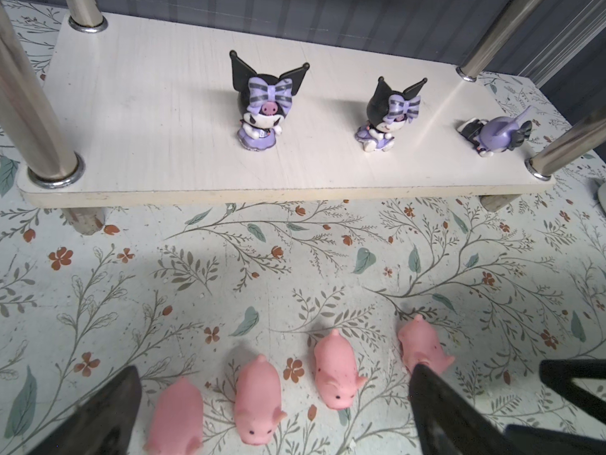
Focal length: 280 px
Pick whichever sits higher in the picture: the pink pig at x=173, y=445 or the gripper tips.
the gripper tips

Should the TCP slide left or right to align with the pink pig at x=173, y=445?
left

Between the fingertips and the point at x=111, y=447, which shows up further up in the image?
the fingertips

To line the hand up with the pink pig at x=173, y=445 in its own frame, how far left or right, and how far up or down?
left: 0.057 m, then down: 0.090 m

